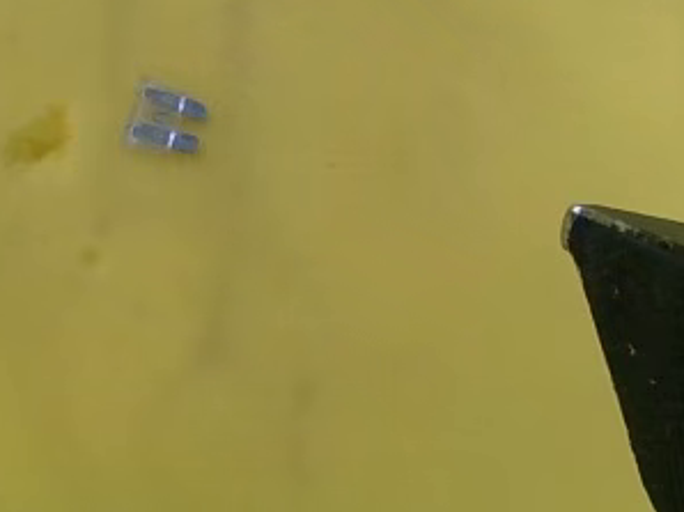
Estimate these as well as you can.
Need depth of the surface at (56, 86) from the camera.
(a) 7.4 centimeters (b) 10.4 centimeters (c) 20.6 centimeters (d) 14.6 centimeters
c
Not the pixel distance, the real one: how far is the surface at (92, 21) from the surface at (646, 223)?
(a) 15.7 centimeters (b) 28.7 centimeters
a
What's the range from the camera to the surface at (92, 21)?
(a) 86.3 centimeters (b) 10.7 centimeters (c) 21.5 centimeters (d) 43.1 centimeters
c
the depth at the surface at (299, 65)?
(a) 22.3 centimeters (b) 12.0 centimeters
a
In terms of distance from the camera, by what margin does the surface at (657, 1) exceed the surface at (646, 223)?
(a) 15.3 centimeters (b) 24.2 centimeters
a
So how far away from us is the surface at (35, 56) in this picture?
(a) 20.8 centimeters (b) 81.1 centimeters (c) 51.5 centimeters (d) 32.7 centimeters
a
